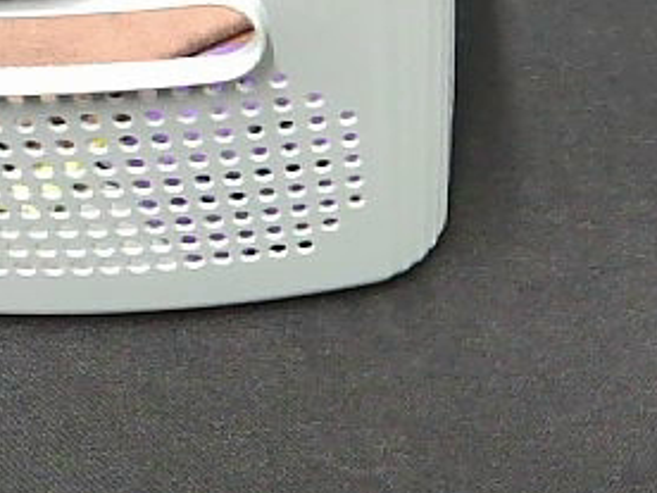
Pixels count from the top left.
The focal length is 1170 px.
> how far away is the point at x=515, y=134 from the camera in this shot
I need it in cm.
50.2 centimeters
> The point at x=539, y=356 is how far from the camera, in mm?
423 millimeters
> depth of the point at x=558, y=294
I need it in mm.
442 millimeters
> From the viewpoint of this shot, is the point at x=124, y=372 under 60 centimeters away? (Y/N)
Y
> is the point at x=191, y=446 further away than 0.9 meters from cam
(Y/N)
N
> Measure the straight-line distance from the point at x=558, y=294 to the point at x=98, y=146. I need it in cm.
17.8 centimeters
